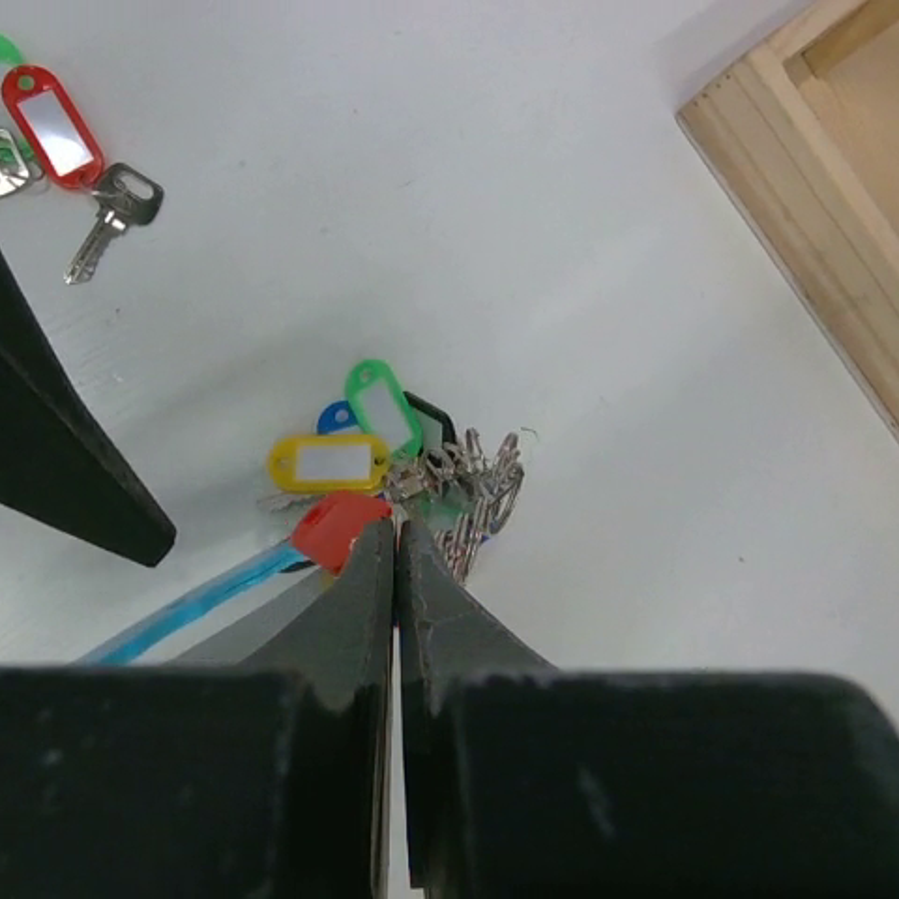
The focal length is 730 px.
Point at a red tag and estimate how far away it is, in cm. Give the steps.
Pixel: (40, 103)
Edges: (16, 67), (90, 186)
Size in pixels = sqrt((90 - 16)**2 + (186 - 67)**2) = 140 px
Real size ~ 5.0 cm
Distance from the camera = focal length * real size / size in pixels = 730 * 5.0 / 140 = 26.1 cm
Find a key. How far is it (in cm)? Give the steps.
Pixel: (128, 206)
Edges: (85, 281), (139, 172)
Size in pixels = sqrt((139 - 85)**2 + (281 - 172)**2) = 122 px
Real size ~ 4.9 cm
Distance from the camera = focal length * real size / size in pixels = 730 * 4.9 / 122 = 29.3 cm
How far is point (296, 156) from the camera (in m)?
0.308
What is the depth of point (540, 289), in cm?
33.6
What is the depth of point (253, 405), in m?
0.291
